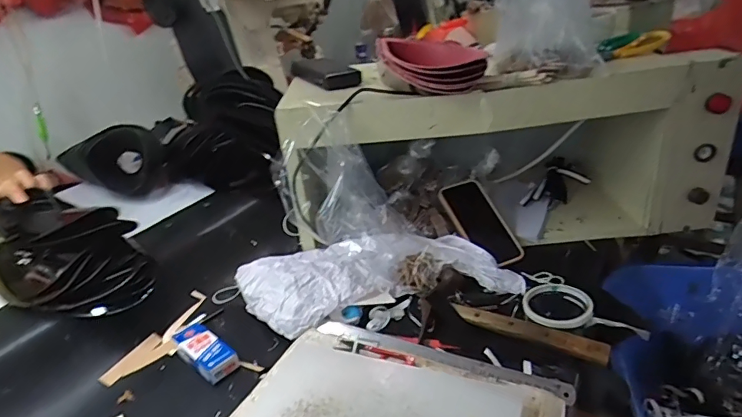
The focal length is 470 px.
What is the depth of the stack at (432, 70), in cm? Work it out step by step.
Edge pixels: (377, 57), (487, 63)
Real size ≈ 16.8 cm
Size in pixels = sqrt((487 - 377)^2 + (63 - 57)^2) = 110 px
Depth = focal length * real size / size in pixels = 470 * 16.8 / 110 = 71.8 cm
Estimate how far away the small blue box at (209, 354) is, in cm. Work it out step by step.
Edge pixels: (180, 330), (230, 373)
Real size ≈ 8.8 cm
Size in pixels = sqrt((230 - 180)^2 + (373 - 330)^2) = 66 px
Depth = focal length * real size / size in pixels = 470 * 8.8 / 66 = 62.7 cm
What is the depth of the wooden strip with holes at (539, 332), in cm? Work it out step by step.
Edge pixels: (452, 307), (609, 355)
Real size ≈ 20.5 cm
Size in pixels = sqrt((609 - 452)^2 + (355 - 307)^2) = 164 px
Depth = focal length * real size / size in pixels = 470 * 20.5 / 164 = 58.8 cm
